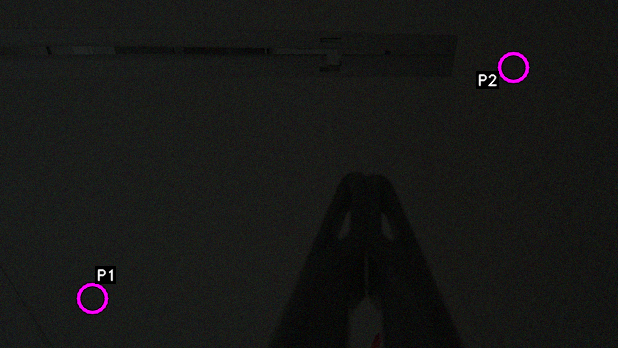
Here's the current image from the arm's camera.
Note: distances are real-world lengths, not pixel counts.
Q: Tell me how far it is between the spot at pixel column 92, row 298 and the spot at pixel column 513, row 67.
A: They're about 94.1 centimeters apart.
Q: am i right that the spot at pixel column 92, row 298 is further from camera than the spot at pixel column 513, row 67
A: yep
